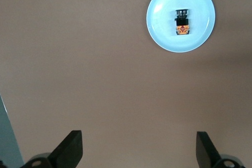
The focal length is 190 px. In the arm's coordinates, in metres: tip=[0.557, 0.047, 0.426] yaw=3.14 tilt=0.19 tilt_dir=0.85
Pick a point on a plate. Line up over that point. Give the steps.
Plate: at (160, 21)
Going straight down, the gripper lands at: (166, 55)
Offset right in the image ≈ -0.015 m
Offset up in the image ≈ 0.101 m
Image right, in the arm's axes = (cos(yaw), sin(yaw)) = (cos(3.14), sin(3.14)) = (-1.000, 0.002)
Image up, in the arm's axes = (-sin(yaw), cos(yaw)) = (-0.002, -1.000)
Move = offset right * image right + offset up * image up = -0.015 * (-1.000, 0.002) + 0.101 * (-0.002, -1.000) = (0.015, -0.101) m
Target = tip + move = (0.557, 0.047) + (0.015, -0.101) = (0.572, -0.054) m
Distance to move = sqrt(0.015^2 + (-0.101)^2) = 0.102 m
Lined up already (within 0.02 m)? 0.102 >= 0.02, so no
